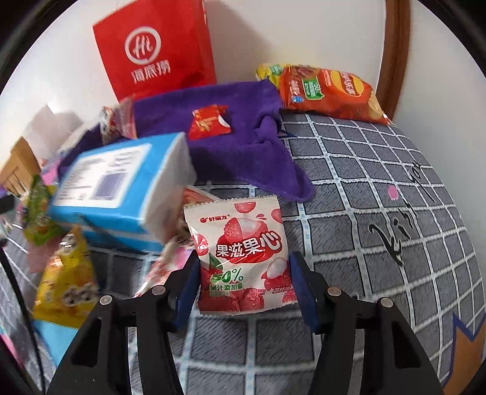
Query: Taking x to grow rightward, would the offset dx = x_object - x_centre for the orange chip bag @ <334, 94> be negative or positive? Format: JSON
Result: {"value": "positive"}
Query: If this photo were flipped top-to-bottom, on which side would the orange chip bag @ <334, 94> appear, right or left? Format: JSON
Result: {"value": "right"}
